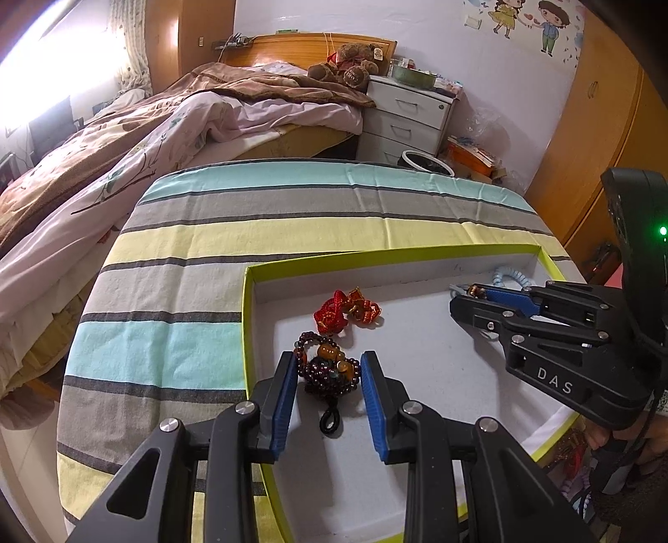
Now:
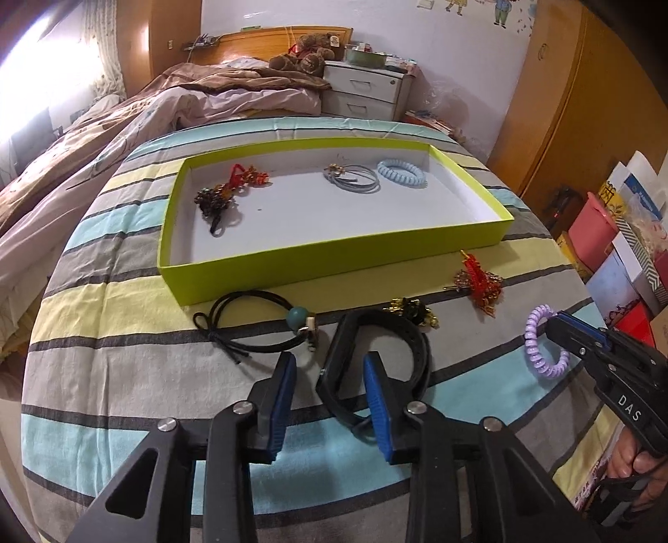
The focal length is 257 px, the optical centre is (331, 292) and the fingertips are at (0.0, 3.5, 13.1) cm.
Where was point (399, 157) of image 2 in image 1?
[508, 262]
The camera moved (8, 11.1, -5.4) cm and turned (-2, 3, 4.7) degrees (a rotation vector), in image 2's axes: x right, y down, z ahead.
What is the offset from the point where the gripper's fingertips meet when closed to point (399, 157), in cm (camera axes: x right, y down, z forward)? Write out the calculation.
Same point in image 1: (508, 262)
Lens distortion: too large to triangulate
Estimated depth ≈ 26.7 cm
Right of the camera ≈ 8.1 cm
Down from the camera ≈ -16.0 cm
From the fingertips = (right, down, depth) − fingertips = (8.1, -16.0, 26.7) − (0.0, 3.5, 13.1) = (8.1, -19.5, 13.6) cm
If I closed now, would that point be between the fingertips? no
